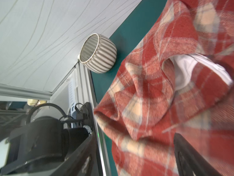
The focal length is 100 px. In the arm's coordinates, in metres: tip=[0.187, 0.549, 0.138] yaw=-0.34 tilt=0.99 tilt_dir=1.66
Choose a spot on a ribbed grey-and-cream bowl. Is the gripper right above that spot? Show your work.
Ribbed grey-and-cream bowl: at (99, 55)
Where the gripper would land: (163, 136)
Offset right in the picture ≈ -0.137 m
Offset up in the picture ≈ 0.177 m
Picture right, in the arm's axes = (cos(yaw), sin(yaw)) = (cos(-0.34), sin(-0.34)) = (0.943, -0.333)
Picture up, in the arm's axes = (-sin(yaw), cos(yaw)) = (0.333, 0.943)
Move = offset right × picture right + offset up × picture up = -0.137 × (0.943, -0.333) + 0.177 × (0.333, 0.943) = (-0.070, 0.213) m
Goal = tip + move = (0.187, 0.549) + (-0.070, 0.213) = (0.117, 0.762) m
Length of the move = √((-0.070)² + 0.213²) = 0.224 m
Lined up (within 0.02 m)? 0.224 ≥ 0.02, so no
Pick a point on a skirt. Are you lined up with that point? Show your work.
Skirt: at (189, 103)
Where the gripper would land: (163, 136)
Offset right in the picture ≈ 0.048 m
Offset up in the picture ≈ 0.044 m
Picture right, in the arm's axes = (cos(yaw), sin(yaw)) = (cos(-0.34), sin(-0.34)) = (0.943, -0.333)
Picture up, in the arm's axes = (-sin(yaw), cos(yaw)) = (0.333, 0.943)
Move = offset right × picture right + offset up × picture up = 0.048 × (0.943, -0.333) + 0.044 × (0.333, 0.943) = (0.060, 0.026) m
Goal = tip + move = (0.187, 0.549) + (0.060, 0.026) = (0.247, 0.575) m
Length of the move = √(0.060² + 0.026²) = 0.065 m
Lined up (within 0.02 m)? 0.065 ≥ 0.02, so no
